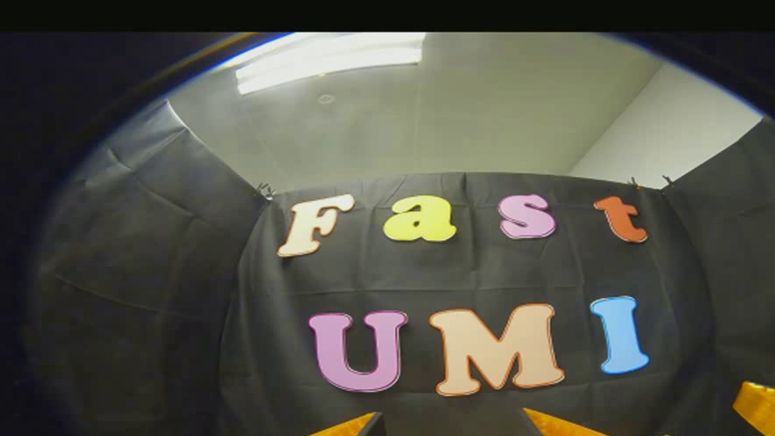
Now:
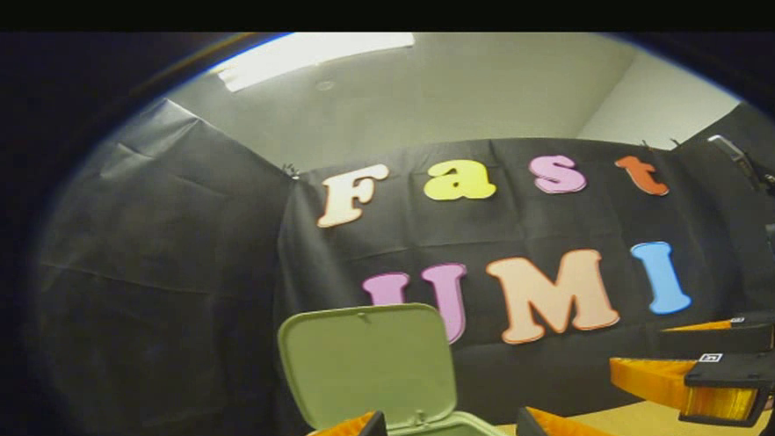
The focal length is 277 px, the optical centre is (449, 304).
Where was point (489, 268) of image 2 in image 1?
[432, 319]
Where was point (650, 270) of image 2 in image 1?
[608, 327]
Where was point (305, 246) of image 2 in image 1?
[263, 273]
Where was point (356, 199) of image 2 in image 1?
[317, 231]
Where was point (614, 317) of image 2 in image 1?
[559, 376]
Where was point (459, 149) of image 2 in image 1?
[430, 183]
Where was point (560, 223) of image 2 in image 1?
[517, 273]
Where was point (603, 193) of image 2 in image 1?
[571, 240]
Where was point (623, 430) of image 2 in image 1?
out of view
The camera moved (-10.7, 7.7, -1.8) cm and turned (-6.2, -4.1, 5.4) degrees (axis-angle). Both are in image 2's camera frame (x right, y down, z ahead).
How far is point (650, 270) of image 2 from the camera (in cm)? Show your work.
In image 1: (608, 327)
Lens distortion: too large to triangulate
Depth ≈ 70.9 cm
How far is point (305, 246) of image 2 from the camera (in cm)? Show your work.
In image 1: (263, 273)
Lens distortion: too large to triangulate
Depth ≈ 87.8 cm
